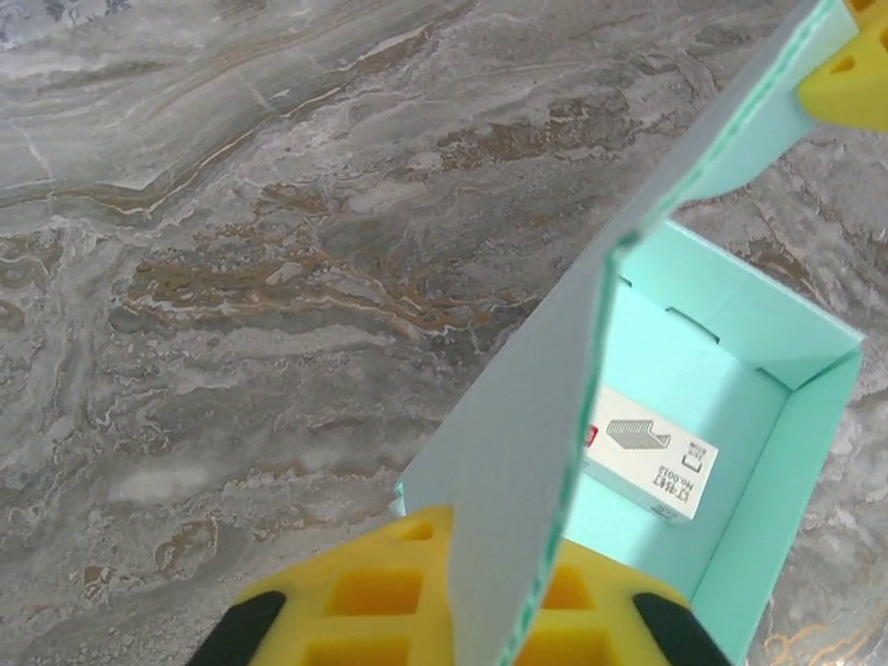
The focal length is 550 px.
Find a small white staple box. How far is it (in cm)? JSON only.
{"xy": [643, 457], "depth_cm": 19.7}
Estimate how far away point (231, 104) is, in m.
0.283
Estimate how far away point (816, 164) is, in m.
0.305
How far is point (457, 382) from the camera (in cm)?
22.4
